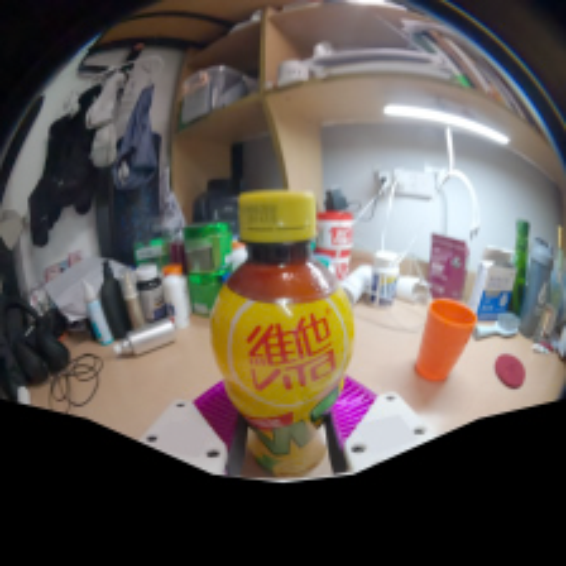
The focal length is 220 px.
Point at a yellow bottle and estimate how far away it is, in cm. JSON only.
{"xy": [281, 329], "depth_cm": 6.0}
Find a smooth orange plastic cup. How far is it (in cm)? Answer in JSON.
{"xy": [445, 337], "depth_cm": 19.7}
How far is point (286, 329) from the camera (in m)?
0.060
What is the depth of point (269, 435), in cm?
8.5
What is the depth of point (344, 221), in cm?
51.0
